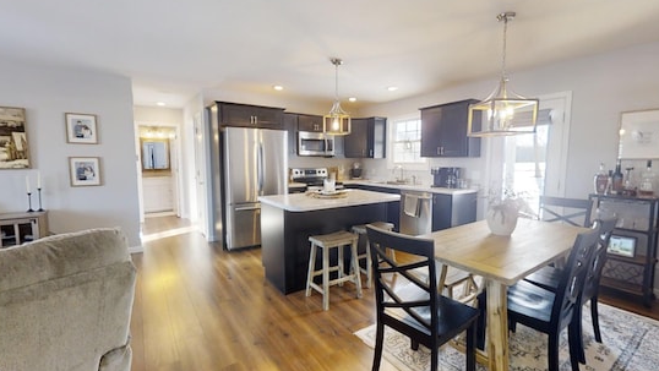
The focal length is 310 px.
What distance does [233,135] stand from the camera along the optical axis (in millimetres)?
4337

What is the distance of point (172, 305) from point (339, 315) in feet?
5.12

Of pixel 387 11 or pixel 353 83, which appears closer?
pixel 387 11

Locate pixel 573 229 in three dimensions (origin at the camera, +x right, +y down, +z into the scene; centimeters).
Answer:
(200, 36, 244)

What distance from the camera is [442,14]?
2236 mm

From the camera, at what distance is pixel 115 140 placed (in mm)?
4166

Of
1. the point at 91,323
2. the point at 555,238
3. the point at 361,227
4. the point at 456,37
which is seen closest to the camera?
the point at 91,323

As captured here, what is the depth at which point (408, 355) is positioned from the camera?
2.09m

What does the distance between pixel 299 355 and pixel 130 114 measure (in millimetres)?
3862

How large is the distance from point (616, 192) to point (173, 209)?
812 centimetres

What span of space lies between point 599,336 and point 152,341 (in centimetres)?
329

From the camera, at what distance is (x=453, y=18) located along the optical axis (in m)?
2.31

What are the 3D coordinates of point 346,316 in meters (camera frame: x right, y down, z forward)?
(0.15, 1.12, 2.63)

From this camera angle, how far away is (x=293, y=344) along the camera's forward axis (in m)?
2.26

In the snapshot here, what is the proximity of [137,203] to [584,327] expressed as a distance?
5.14 meters

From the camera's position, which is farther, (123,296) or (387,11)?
(387,11)

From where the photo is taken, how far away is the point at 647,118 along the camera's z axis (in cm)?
279

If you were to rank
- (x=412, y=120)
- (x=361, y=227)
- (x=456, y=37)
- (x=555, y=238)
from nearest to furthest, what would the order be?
(x=555, y=238) → (x=456, y=37) → (x=361, y=227) → (x=412, y=120)

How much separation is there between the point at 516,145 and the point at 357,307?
2.95m

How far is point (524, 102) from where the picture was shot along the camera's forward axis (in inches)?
81.3

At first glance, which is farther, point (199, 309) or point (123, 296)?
point (199, 309)

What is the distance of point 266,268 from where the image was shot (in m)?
3.43

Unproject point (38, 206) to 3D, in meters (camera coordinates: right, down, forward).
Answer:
(-3.43, 0.25, 3.76)
